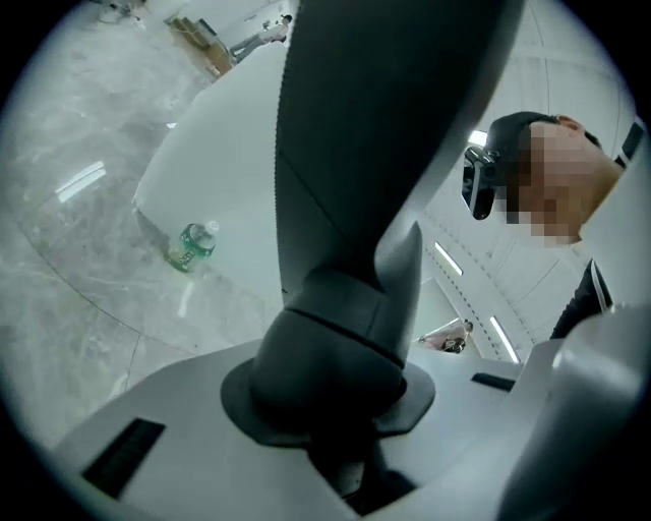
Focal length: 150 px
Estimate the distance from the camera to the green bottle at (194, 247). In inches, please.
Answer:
13.2 inches.
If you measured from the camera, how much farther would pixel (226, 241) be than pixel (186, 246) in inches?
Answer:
4.4 inches.
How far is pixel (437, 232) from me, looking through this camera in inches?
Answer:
158.1 inches.
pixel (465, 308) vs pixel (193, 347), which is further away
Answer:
Pixel (465, 308).
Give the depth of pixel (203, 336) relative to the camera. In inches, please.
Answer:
14.6 inches.
